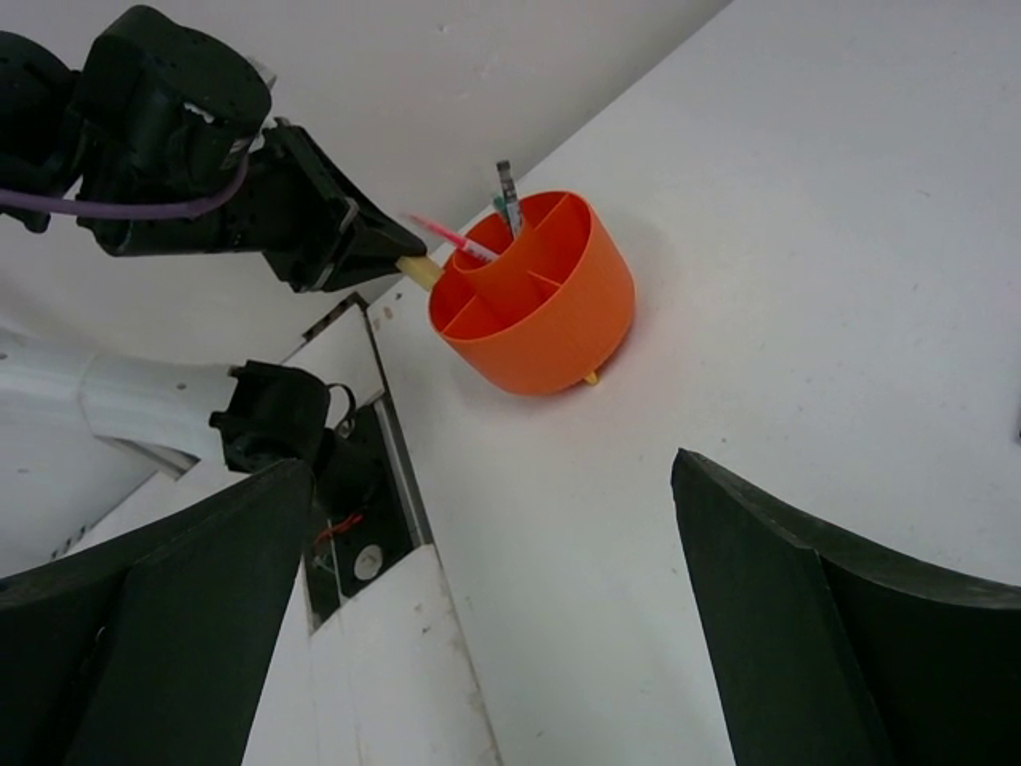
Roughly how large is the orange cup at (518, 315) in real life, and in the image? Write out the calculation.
Real size ≈ 13.5 cm
Edge pixels: (472, 366), (601, 227)
Apparent size = √((601 − 472)² + (366 − 227)²) = 190 px
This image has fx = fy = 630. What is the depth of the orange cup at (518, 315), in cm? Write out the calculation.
Distance from the camera = focal length × real size / apparent size = 630 × 13.5 / 190 = 44.8 cm
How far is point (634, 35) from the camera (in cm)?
71.4
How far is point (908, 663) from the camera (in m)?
0.061
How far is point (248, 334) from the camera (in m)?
0.790
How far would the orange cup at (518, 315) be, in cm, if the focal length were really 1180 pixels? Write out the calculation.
Distance from the camera = focal length × real size / apparent size = 1180 × 13.5 / 190 = 83.8 cm
